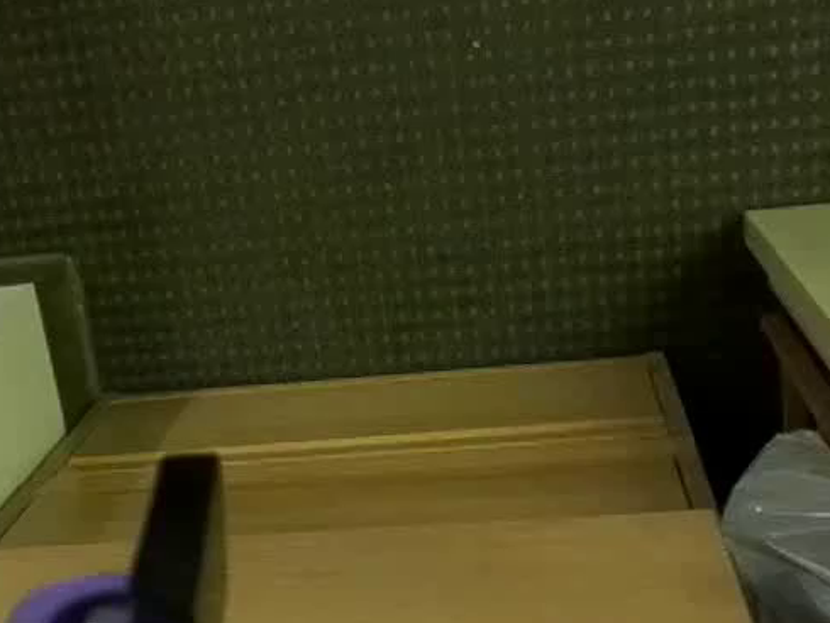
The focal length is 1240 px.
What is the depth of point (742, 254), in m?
1.31
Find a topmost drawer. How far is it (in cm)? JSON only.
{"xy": [573, 396], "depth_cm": 127.4}
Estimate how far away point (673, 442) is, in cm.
113.7
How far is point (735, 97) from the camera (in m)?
1.25
